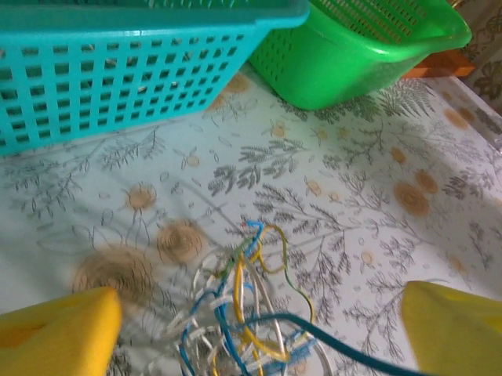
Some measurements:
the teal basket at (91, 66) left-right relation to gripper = left
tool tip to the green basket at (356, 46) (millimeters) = 187
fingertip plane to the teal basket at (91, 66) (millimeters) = 81
